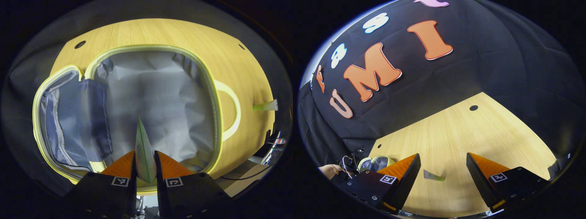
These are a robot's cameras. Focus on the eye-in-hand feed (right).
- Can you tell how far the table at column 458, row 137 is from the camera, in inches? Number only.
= 17.1
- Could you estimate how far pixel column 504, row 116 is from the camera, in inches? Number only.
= 15.3
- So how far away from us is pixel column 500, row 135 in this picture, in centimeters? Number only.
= 32.3
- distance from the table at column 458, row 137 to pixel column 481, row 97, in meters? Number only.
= 0.360
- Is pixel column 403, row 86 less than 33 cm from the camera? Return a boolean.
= false
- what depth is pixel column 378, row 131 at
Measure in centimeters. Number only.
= 73.6
